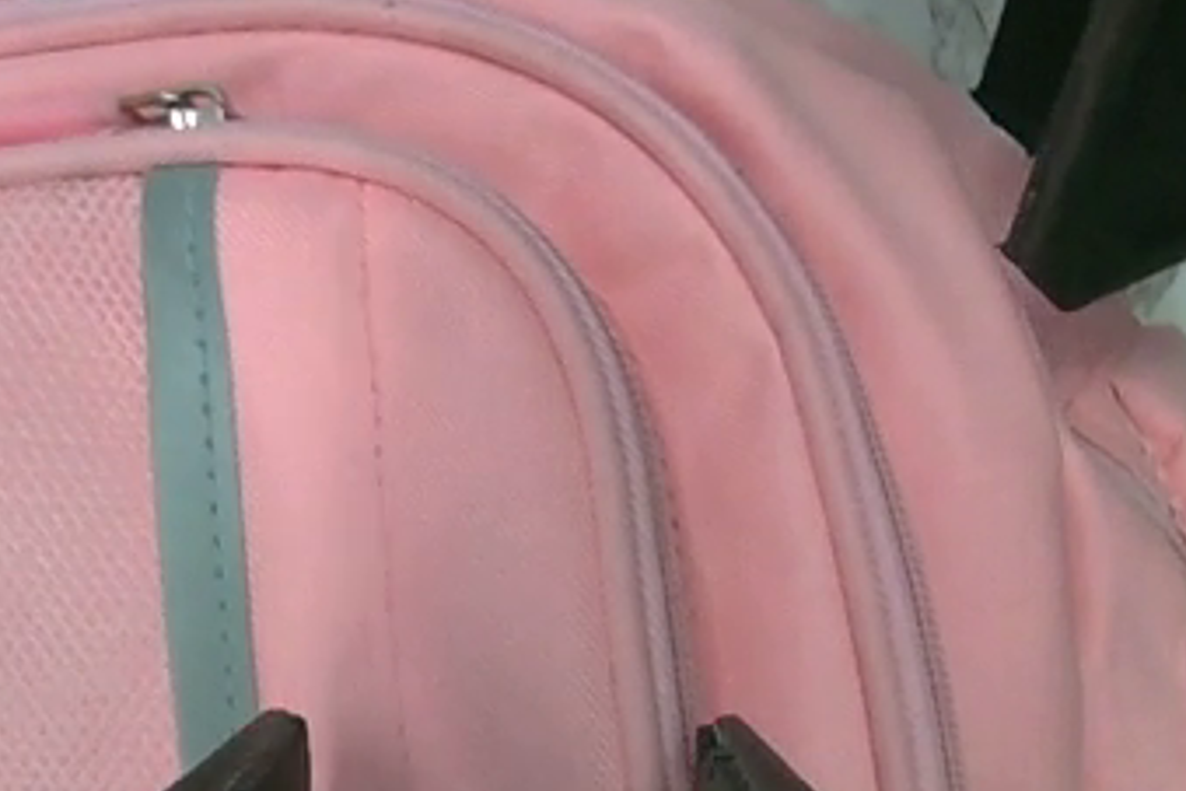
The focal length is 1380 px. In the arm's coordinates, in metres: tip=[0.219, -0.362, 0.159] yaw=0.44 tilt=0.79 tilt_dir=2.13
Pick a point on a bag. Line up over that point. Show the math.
Bag: at (229, 267)
Where the gripper would land: (523, 720)
Gap right in the picture ~ -0.035 m
Gap up in the picture ~ 0.054 m
Picture right, in the arm's axes = (cos(yaw), sin(yaw)) = (cos(0.44), sin(0.44)) = (0.905, 0.426)
Picture up, in the arm's axes = (-sin(yaw), cos(yaw)) = (-0.426, 0.905)
Move = gap right * picture right + gap up * picture up = -0.035 * (0.905, 0.426) + 0.054 * (-0.426, 0.905) = (-0.055, 0.034) m
New position = tip + move = (0.219, -0.362) + (-0.055, 0.034) = (0.164, -0.328) m
Length of the move = sqrt((-0.055)**2 + 0.034**2) = 0.065 m
Lined up before moving (within 0.02 m)? 0.065 >= 0.02, so no
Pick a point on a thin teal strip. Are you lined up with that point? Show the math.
Thin teal strip: at (190, 362)
Where the gripper would land: (523, 720)
Gap right in the picture ~ -0.041 m
Gap up in the picture ~ 0.042 m
Picture right, in the arm's axes = (cos(yaw), sin(yaw)) = (cos(0.44), sin(0.44)) = (0.905, 0.426)
Picture up, in the arm's axes = (-sin(yaw), cos(yaw)) = (-0.426, 0.905)
Move = gap right * picture right + gap up * picture up = -0.041 * (0.905, 0.426) + 0.042 * (-0.426, 0.905) = (-0.055, 0.021) m
New position = tip + move = (0.219, -0.362) + (-0.055, 0.021) = (0.164, -0.341) m
Length of the move = sqrt((-0.055)**2 + 0.021**2) = 0.059 m
Lined up (within 0.02 m)? 0.059 >= 0.02, so no
